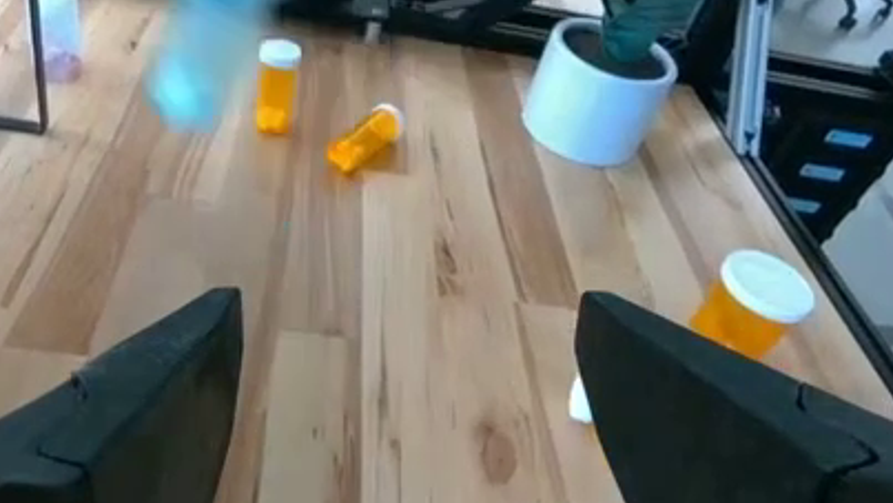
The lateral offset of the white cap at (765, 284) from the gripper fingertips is 20.2 centimetres to the right.
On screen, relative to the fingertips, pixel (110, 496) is lower.
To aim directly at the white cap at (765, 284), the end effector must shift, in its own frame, down.
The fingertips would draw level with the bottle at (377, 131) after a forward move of 38.9 centimetres.
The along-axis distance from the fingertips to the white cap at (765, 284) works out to 24.2 centimetres.
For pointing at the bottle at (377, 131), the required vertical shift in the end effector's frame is down.
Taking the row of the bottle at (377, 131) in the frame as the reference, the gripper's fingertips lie below it.
